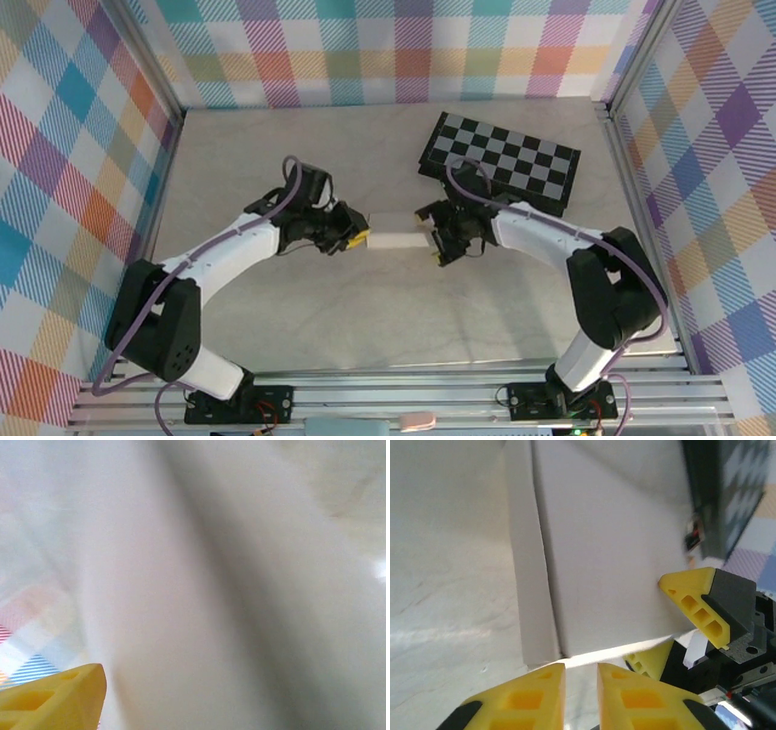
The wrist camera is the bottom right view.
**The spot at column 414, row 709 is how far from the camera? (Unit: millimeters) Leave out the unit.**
163

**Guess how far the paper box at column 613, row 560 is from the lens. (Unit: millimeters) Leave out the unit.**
151

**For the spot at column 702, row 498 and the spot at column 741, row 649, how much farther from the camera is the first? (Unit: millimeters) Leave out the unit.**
188

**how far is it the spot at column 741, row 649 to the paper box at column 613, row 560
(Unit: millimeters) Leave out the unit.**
98

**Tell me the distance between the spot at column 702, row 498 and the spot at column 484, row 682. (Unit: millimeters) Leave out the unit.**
357

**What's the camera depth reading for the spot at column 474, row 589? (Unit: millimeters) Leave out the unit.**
163

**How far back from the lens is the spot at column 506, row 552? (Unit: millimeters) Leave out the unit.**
171

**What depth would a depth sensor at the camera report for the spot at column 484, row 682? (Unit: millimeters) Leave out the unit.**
198

